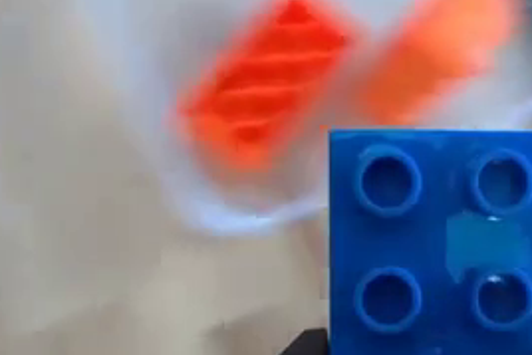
If the image were wrongly displayed as its mirror image, which way would one look from the blue block at 437,193 to find the red-orange block at 253,98, left or right?

right

If the camera had to face the blue block at 437,193 squarely, which way would it rotate, right or left?

right

